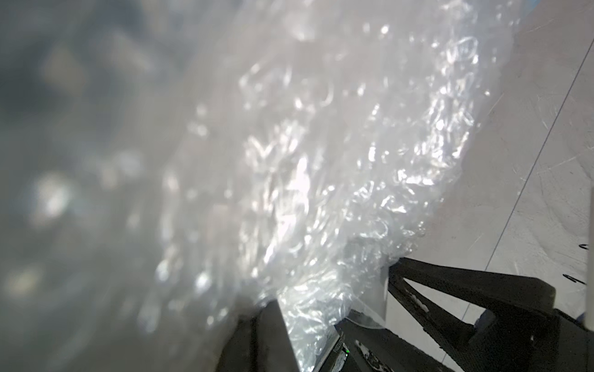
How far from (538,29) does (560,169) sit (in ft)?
0.851

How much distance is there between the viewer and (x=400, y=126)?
0.102m

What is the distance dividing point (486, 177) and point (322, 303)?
70.2 centimetres

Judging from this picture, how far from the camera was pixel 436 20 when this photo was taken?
0.085 m

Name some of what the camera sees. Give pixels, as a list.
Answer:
- bubble wrap (339, 115)

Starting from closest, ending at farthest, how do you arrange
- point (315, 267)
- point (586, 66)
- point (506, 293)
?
point (315, 267) → point (506, 293) → point (586, 66)

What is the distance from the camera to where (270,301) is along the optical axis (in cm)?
9.8

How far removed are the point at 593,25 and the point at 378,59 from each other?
2.596ft

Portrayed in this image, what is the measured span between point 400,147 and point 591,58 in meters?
0.752

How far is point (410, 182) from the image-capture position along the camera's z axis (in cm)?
12.7

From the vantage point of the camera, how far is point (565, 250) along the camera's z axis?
2.247 feet

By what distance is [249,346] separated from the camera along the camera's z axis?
80 mm

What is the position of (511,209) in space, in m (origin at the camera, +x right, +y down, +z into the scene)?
(0.432, 0.037, 0.708)

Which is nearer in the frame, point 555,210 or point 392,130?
point 392,130

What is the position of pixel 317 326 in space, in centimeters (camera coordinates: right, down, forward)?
(0.7, 5.2, 13.5)

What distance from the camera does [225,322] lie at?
8.6cm

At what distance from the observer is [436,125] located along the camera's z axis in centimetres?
11.6

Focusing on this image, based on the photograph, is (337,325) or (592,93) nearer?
(337,325)
